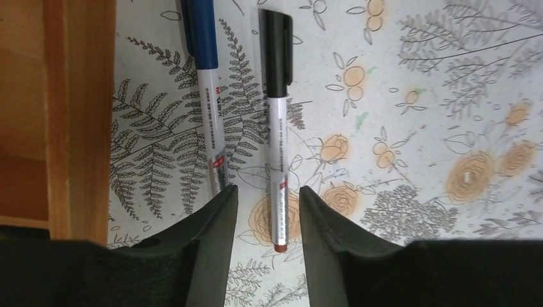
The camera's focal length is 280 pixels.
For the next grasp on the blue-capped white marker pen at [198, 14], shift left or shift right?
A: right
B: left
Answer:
B
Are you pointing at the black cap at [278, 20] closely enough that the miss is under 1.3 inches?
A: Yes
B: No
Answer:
B
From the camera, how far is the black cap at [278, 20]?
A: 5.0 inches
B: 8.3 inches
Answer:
A
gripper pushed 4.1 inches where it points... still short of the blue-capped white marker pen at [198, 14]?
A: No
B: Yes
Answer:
A
